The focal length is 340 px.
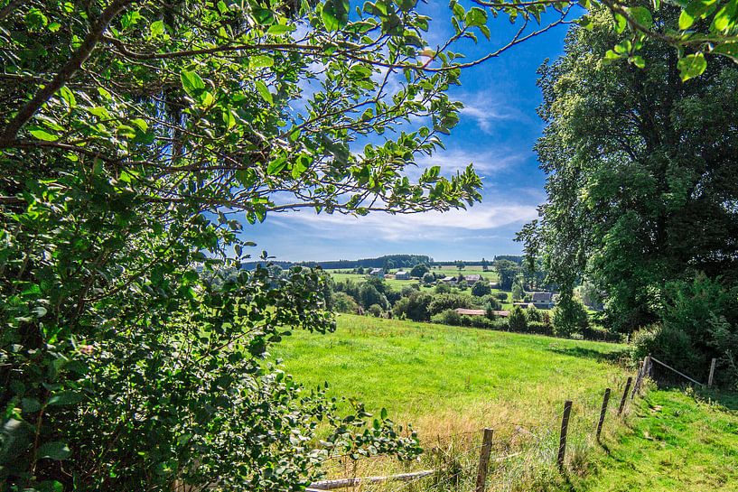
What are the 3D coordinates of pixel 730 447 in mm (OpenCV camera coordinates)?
(7679, 4281, 7160)

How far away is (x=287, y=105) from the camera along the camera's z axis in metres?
2.32

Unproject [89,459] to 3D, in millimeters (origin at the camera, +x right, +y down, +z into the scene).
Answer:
(-1526, 1170, 1842)

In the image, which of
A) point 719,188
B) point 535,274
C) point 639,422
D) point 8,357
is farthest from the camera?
point 535,274

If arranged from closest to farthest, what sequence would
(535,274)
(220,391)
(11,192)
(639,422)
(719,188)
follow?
(220,391) < (11,192) < (639,422) < (719,188) < (535,274)

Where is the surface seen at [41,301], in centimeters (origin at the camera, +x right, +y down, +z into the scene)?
(-111, 19, 114)

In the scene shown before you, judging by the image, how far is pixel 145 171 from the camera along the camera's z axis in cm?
163

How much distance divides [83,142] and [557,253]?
19.6 m

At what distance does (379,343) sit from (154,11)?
58.4 ft

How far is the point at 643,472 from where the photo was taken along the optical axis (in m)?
5.96

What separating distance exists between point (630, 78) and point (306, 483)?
20203mm

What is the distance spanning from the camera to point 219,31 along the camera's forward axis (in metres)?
1.71

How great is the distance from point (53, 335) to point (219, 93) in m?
1.07

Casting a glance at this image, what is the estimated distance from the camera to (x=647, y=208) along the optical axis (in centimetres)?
1488

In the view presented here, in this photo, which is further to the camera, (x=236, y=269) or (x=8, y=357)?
(x=236, y=269)

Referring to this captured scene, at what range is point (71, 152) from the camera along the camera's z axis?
148cm

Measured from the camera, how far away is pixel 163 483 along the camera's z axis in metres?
1.68

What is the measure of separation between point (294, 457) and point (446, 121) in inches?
90.7

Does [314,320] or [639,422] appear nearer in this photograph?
[314,320]

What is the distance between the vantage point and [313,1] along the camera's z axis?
101 inches

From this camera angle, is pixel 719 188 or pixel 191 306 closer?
pixel 191 306

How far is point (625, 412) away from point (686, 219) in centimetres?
1059

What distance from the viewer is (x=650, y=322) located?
15.8 m
